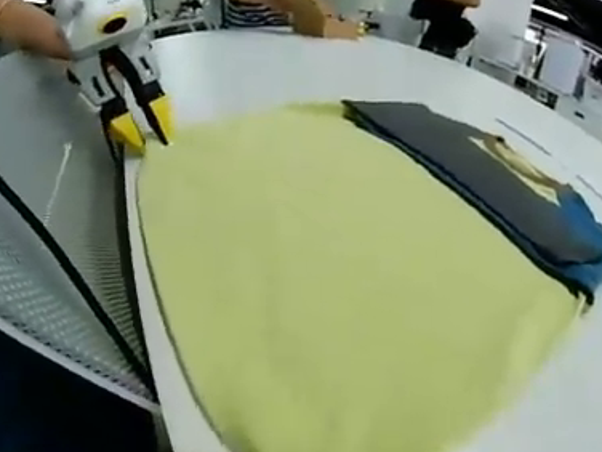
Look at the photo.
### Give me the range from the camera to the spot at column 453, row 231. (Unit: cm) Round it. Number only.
22

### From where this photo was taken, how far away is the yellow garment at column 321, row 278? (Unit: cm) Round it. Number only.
18

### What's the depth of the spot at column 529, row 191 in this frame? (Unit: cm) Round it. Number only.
29

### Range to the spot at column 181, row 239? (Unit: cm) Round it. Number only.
20

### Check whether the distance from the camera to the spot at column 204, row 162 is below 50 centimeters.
yes

